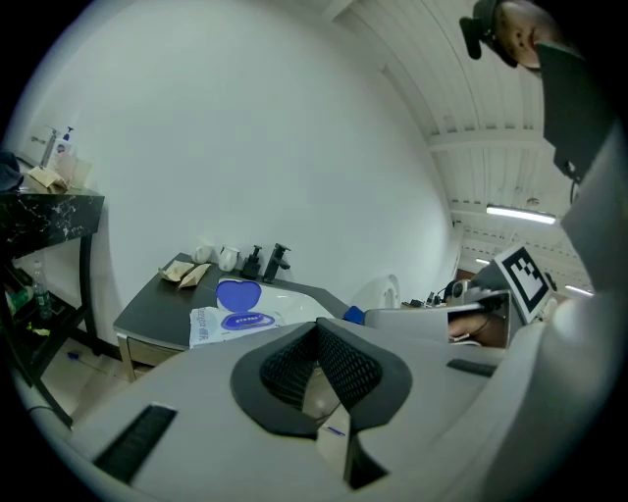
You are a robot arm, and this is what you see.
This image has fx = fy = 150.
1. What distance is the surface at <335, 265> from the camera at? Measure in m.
around 0.939 m
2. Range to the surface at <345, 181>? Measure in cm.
around 84.3 cm
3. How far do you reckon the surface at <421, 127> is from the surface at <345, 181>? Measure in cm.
around 173.3 cm
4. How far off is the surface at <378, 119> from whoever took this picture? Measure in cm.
around 89.9 cm
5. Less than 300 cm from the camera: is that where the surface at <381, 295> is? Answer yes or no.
yes
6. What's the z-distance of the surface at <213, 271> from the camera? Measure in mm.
around 491 mm
